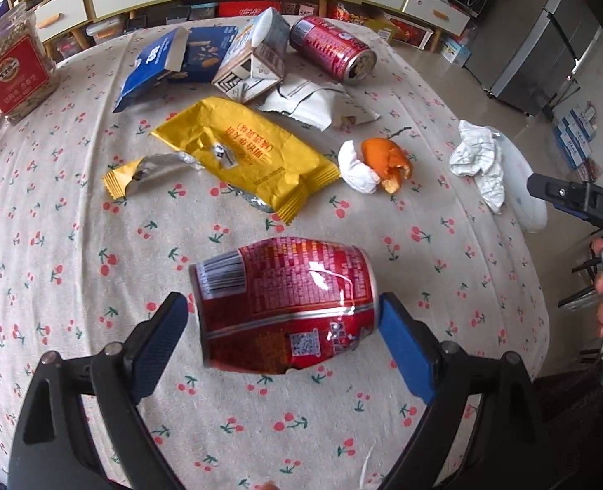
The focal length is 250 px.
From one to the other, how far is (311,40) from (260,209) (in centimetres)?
18.8

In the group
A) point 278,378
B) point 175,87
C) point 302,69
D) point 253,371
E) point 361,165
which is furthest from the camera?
point 302,69

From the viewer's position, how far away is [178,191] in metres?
0.150

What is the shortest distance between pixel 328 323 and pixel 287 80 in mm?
179

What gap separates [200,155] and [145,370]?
0.410 ft

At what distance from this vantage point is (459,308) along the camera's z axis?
160 millimetres

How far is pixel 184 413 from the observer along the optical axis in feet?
0.351

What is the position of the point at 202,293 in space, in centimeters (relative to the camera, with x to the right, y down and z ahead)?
(-3.9, 2.0, 9.4)

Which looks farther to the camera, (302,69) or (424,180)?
(302,69)

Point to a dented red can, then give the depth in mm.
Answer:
(287, 307), 107 mm

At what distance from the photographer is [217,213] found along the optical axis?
151 mm

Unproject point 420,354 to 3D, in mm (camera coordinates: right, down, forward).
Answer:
(40, 37, 73)

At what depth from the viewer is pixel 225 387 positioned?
0.388 ft

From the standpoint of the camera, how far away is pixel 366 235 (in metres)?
0.165

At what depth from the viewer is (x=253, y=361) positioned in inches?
3.99

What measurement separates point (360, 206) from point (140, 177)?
0.155 meters

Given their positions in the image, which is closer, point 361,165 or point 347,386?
point 347,386

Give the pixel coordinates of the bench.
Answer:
[44,257]

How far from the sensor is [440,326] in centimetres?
15.3
